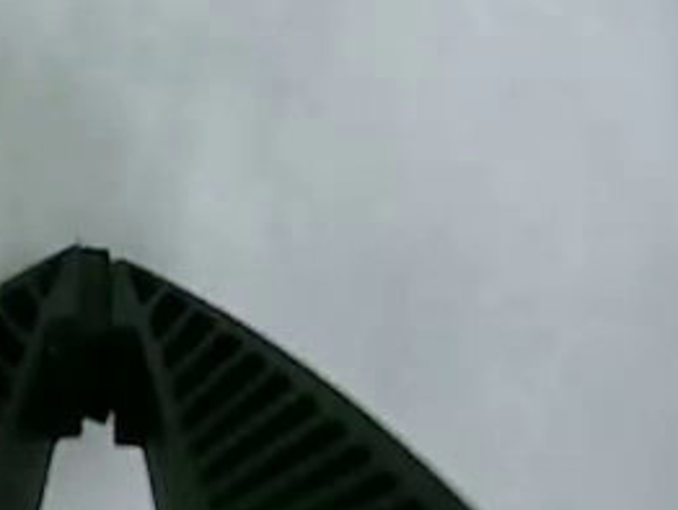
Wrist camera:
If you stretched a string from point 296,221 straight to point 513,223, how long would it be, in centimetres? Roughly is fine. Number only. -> 2
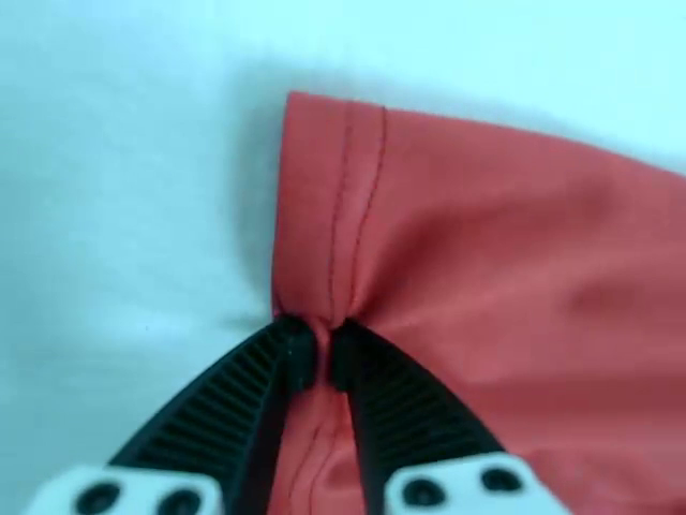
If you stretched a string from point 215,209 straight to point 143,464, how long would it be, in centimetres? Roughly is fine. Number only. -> 6
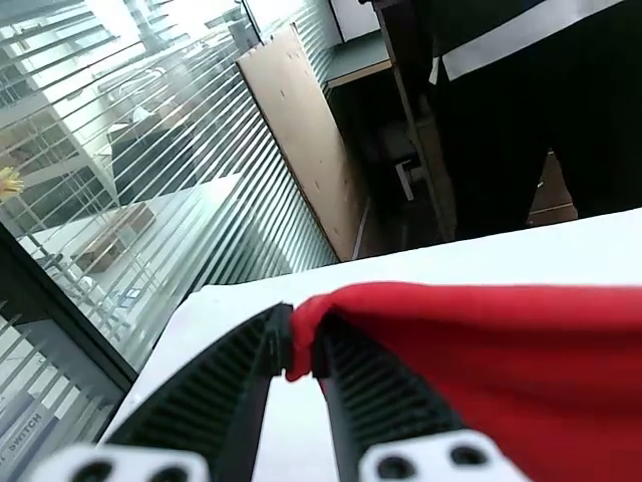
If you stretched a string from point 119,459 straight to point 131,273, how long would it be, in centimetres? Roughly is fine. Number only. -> 85
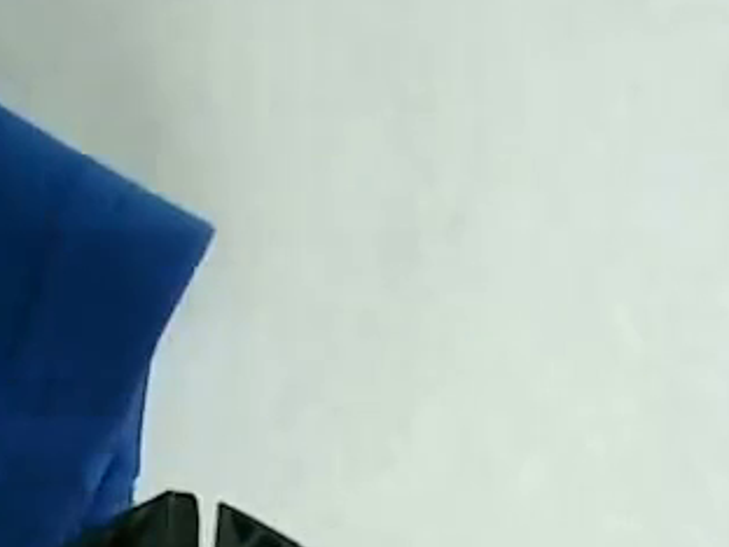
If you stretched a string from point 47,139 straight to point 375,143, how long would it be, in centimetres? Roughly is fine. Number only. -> 5
